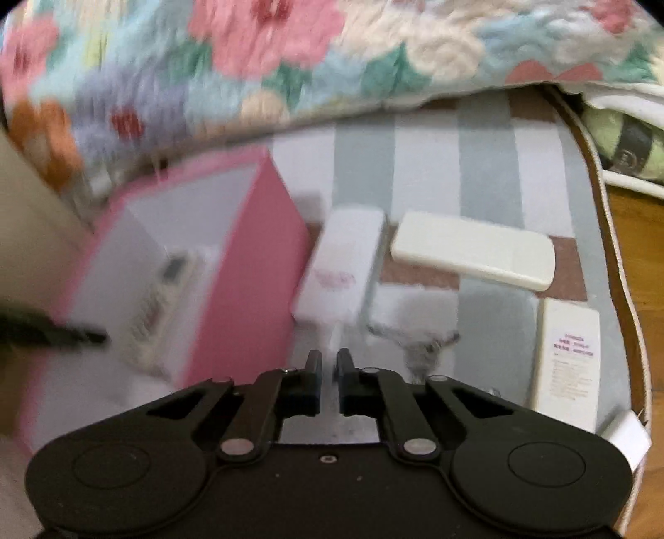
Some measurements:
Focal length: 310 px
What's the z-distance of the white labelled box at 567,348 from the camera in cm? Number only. 16.5
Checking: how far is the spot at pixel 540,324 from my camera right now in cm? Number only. 18.7
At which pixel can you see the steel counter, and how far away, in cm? not in frame
